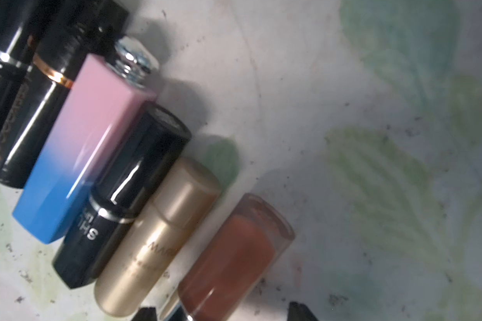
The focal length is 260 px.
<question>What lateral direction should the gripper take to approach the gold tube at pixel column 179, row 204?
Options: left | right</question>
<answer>left</answer>
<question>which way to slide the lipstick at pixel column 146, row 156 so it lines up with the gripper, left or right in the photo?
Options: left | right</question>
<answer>right</answer>
